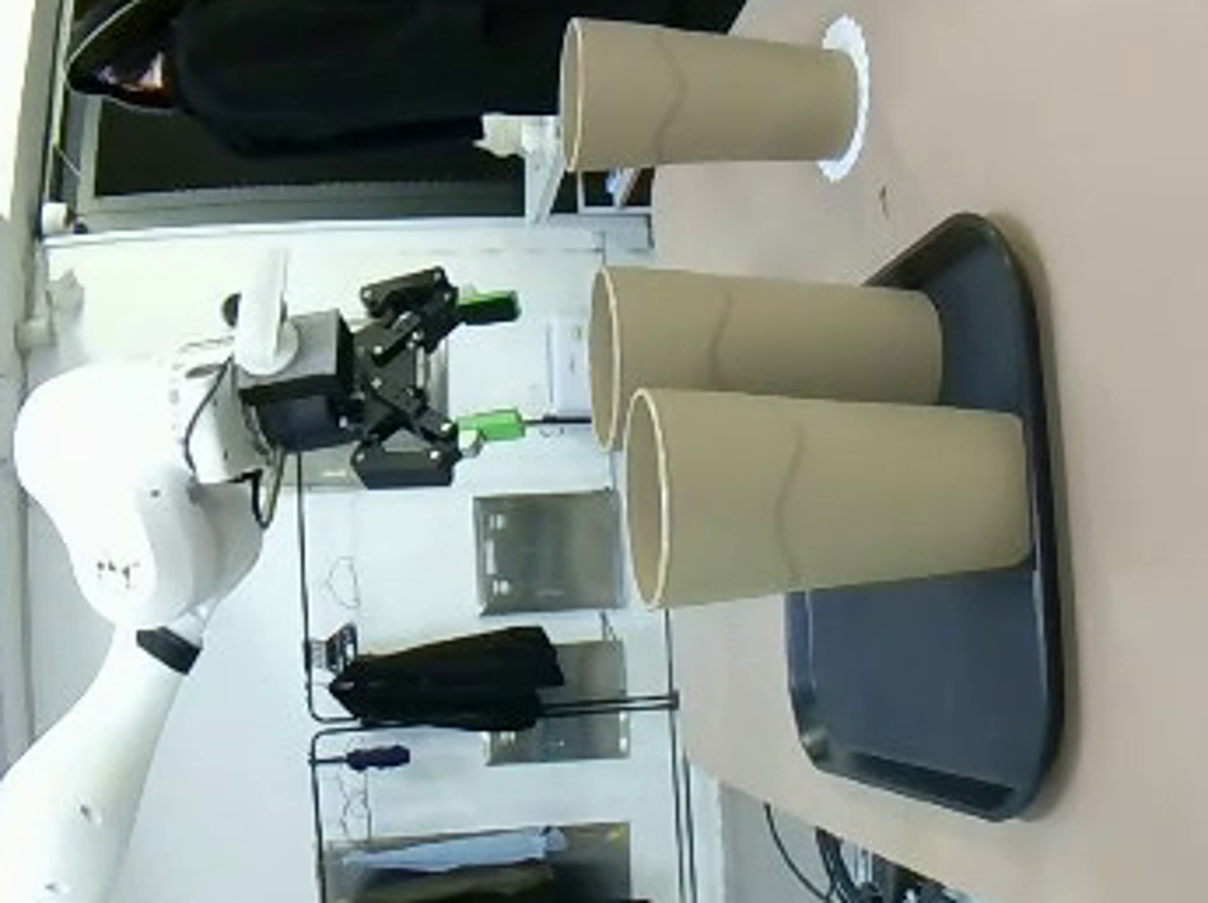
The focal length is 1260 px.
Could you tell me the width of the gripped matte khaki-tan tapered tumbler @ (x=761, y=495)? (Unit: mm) ~70 mm.
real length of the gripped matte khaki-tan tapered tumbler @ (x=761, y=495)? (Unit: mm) ~165 mm.
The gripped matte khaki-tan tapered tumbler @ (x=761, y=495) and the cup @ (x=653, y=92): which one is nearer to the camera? The gripped matte khaki-tan tapered tumbler.
